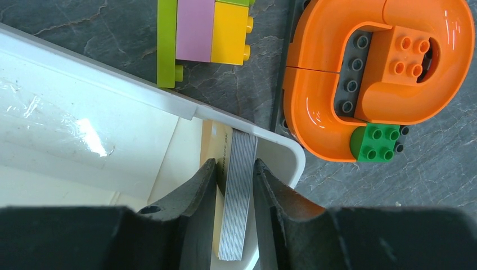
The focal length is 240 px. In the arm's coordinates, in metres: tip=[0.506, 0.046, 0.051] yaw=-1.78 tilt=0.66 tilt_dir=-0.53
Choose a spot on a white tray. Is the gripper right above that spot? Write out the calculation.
White tray: pixel (102, 132)
Going straight down, the gripper lands at: (234, 163)
Error right in the image ≈ -0.083 m
Error up in the image ≈ 0.014 m
Image right, in the arm's axes = (cos(yaw), sin(yaw)) = (cos(-1.78), sin(-1.78)) = (-0.208, -0.978)
Image up, in the arm's axes = (-sin(yaw), cos(yaw)) = (0.978, -0.208)
Move = error right × image right + error up × image up = -0.083 × (-0.208, -0.978) + 0.014 × (0.978, -0.208) = (0.031, 0.078) m
Target = tip + move = (0.506, 0.046) + (0.031, 0.078) = (0.537, 0.124) m
Distance to move = √(0.031² + 0.078²) = 0.084 m
Lined up (within 0.02 m)? 0.084 ≥ 0.02, so no
